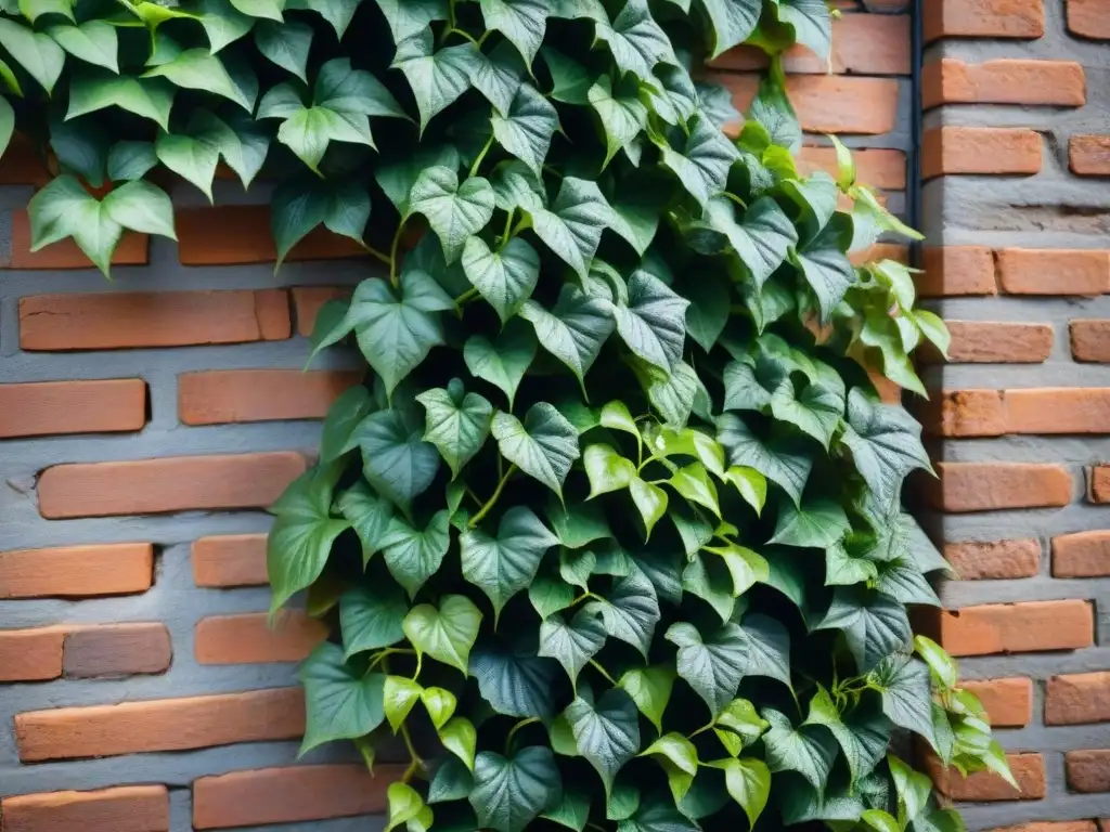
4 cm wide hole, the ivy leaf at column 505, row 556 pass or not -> No
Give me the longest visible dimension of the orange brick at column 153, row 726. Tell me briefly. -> Measured end to end, the orange brick at column 153, row 726 is approximately 21.2 cm.
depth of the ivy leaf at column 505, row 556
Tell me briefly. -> The z-distance from the camera to the ivy leaf at column 505, row 556 is 106.3 cm.
